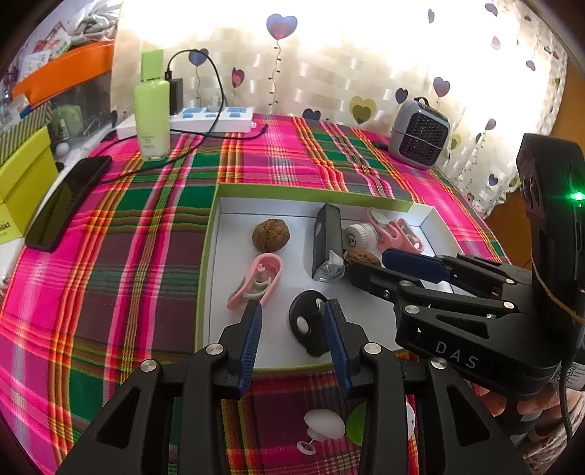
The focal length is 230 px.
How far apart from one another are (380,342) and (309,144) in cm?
31.8

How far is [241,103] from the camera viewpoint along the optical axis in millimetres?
413

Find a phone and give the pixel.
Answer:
[66,201]

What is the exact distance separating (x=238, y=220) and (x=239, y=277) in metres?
0.061

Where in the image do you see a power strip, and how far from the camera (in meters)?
[236,125], 0.321 meters

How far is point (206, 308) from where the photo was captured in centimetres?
12.7

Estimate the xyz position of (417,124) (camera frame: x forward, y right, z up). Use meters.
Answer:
(0.323, 0.232, 0.229)

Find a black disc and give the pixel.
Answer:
(305, 331)

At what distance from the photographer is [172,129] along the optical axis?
0.940ft

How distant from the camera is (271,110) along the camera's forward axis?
44.3 cm

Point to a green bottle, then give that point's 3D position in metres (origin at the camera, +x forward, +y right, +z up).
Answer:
[152,117], at (0.203, -0.172, 0.161)

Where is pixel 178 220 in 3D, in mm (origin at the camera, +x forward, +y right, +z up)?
(188, -104, 26)

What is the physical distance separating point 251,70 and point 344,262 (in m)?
0.447

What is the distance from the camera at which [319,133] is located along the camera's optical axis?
392mm

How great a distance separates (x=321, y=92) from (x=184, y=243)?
45.8 centimetres

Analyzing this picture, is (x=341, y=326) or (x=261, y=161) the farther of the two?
(x=261, y=161)

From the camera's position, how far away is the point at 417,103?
0.303 metres

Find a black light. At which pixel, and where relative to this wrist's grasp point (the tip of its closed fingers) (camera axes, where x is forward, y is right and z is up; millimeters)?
[325,245], offset (35, 25, 37)

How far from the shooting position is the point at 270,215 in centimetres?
21.2

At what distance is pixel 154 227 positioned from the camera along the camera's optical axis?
18.0 cm

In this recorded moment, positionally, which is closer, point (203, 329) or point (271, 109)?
point (203, 329)

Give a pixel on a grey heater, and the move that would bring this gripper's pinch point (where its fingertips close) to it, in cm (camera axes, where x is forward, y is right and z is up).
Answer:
[419,133], offset (20.4, 23.9, 25.1)
